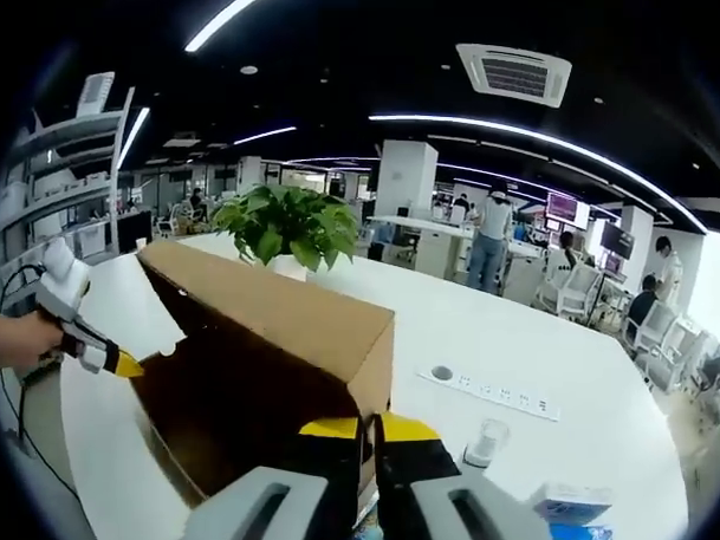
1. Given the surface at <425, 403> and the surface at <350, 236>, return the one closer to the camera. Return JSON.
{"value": "surface at <425, 403>"}
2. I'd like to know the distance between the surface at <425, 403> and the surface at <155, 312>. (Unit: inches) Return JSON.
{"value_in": 26.0}
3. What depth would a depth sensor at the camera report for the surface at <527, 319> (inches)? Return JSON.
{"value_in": 26.6}
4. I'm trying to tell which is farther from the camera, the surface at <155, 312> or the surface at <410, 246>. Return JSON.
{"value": "surface at <410, 246>"}
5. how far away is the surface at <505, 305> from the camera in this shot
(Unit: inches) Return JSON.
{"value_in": 30.8}
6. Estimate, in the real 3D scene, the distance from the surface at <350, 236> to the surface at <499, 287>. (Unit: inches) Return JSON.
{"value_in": 108.6}
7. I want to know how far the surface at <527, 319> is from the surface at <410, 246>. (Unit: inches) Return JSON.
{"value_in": 148.8}
